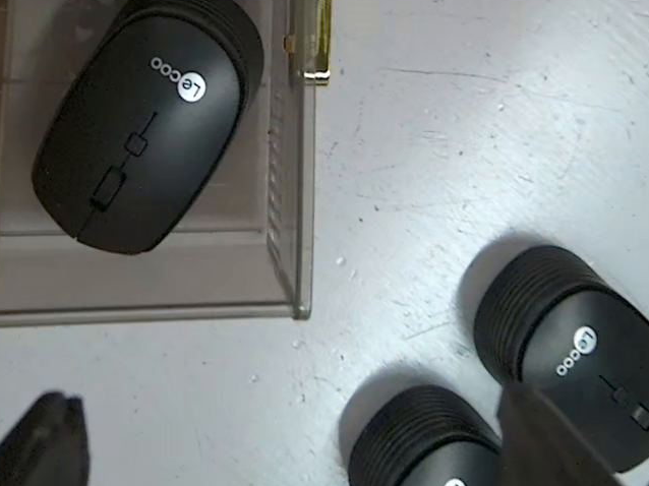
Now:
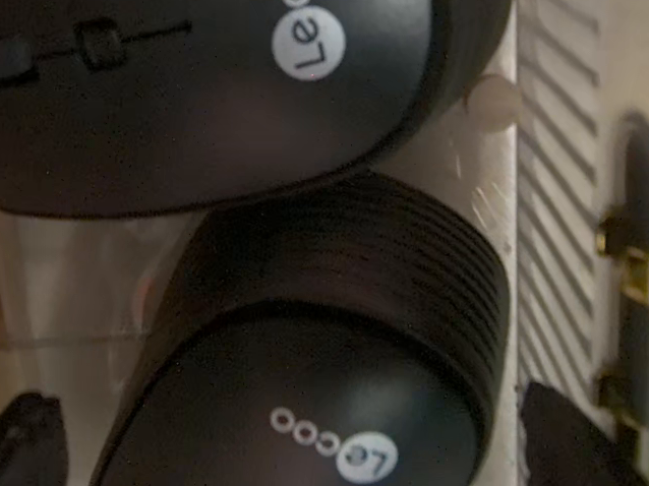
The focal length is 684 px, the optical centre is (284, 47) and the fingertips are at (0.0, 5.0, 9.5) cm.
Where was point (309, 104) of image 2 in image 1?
out of view
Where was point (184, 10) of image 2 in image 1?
out of view
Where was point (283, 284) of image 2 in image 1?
[162, 8]
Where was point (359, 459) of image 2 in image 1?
[187, 86]
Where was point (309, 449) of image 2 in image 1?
[166, 79]
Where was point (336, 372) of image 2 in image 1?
[182, 44]
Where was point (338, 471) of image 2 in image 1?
[178, 92]
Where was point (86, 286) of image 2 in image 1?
[50, 54]
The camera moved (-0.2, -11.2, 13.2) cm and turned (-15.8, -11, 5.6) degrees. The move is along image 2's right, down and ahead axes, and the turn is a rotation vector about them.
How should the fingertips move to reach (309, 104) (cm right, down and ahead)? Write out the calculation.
Same point in image 1: out of view, so can't triangulate
Depth ≈ 9.2 cm
Right of the camera = (x - centre x) × depth / focal length = (309 - 284) × 9.2 / 684 = 0.3 cm
Down from the camera = (y - centre y) × depth / focal length = (104 - 47) × 9.2 / 684 = 0.8 cm
From the fingertips = (right, down, depth) - fingertips = (0.3, 0.8, 9.2) - (0.0, 5.0, 9.5) = (0.3, -4.2, -0.3) cm
Would closing now pinch that exact spot? no
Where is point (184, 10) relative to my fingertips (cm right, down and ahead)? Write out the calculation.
Same point in image 1: out of view, so can't triangulate
Depth ≈ 8.9 cm
Right of the camera = (x - centre x) × depth / focal length = (184 - 284) × 8.9 / 684 = -1.3 cm
Down from the camera = (y - centre y) × depth / focal length = (10 - 47) × 8.9 / 684 = -0.5 cm
From the fingertips = (right, down, depth) - fingertips = (-1.3, -0.5, 8.9) - (0.0, 5.0, 9.5) = (-1.3, -5.5, -0.6) cm
Would closing now pinch that exact spot? no
